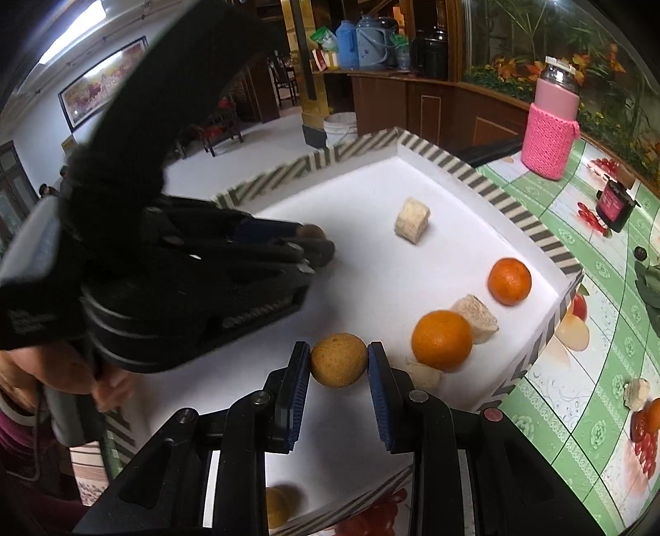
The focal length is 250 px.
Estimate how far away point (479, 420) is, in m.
0.063
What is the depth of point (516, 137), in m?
0.325
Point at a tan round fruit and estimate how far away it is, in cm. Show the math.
Location: (338, 363)
Edge pixels: (338, 333), (338, 387)
Apparent size = 387 − 333 = 54 px
Actual size ≈ 2.5 cm
Distance = focal length × actual size / apparent size = 250 × 2.5 / 54 = 11.6 cm
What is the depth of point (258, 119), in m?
2.937
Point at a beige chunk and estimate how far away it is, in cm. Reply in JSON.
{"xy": [482, 323], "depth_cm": 12.8}
